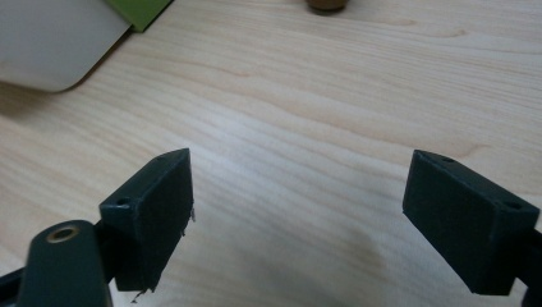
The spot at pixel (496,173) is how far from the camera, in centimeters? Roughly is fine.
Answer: Approximately 13 centimeters.
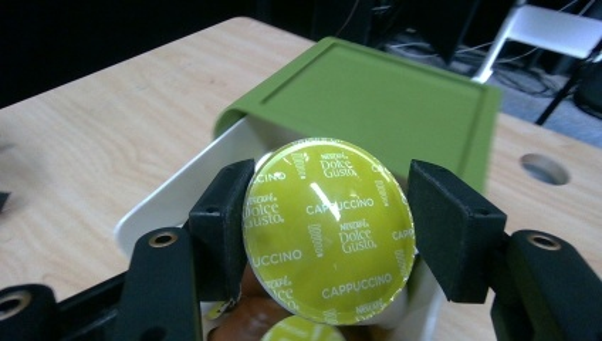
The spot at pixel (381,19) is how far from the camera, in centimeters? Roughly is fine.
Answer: Approximately 181 centimeters.
